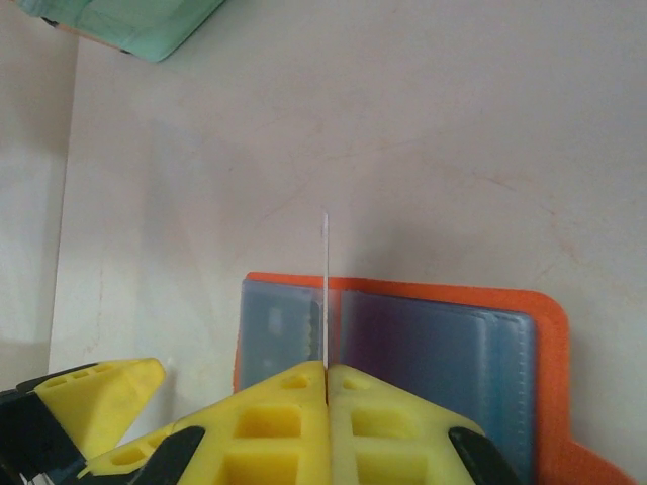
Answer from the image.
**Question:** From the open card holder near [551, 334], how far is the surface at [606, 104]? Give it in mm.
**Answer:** I'd say 58mm.

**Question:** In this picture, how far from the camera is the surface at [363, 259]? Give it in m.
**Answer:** It's roughly 0.148m from the lens.

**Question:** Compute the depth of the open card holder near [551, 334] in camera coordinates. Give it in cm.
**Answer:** 9.8cm or so.

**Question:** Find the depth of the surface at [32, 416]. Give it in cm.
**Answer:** Depth: 19.7cm.

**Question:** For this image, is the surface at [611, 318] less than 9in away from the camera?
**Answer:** yes

